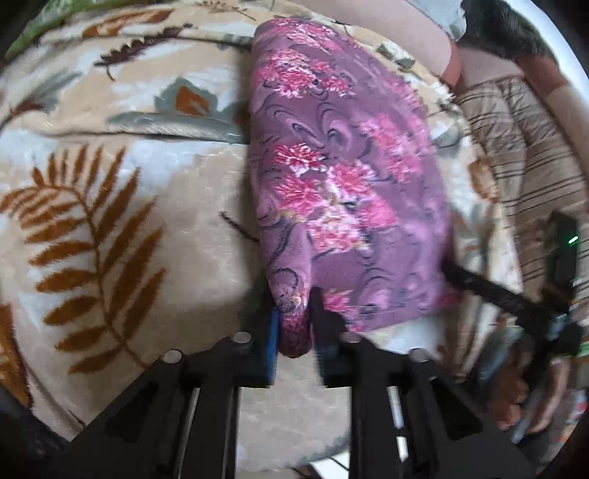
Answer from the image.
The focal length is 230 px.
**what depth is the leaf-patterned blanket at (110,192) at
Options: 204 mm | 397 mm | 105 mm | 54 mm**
105 mm

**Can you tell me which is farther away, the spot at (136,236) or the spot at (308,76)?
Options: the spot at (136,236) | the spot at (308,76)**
the spot at (308,76)

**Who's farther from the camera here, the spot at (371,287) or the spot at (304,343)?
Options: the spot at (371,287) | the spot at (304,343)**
the spot at (371,287)

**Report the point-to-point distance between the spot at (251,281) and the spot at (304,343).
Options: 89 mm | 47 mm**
47 mm

